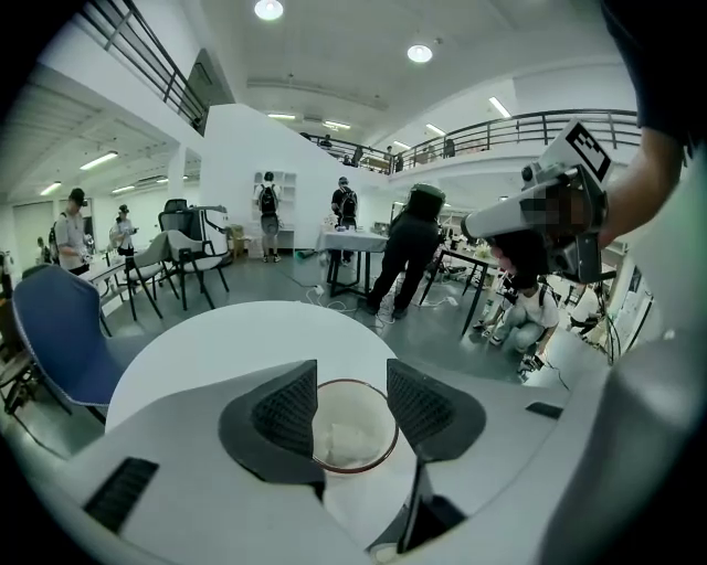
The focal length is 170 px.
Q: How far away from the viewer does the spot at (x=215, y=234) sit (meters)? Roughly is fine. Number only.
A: 2.5
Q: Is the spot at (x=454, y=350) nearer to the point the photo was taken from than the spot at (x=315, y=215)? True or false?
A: True.
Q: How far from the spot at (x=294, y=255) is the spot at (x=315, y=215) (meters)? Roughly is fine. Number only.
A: 1.2
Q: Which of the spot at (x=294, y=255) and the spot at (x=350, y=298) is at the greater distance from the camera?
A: spot at (x=294, y=255)
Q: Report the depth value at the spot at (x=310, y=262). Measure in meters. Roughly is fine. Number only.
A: 3.7
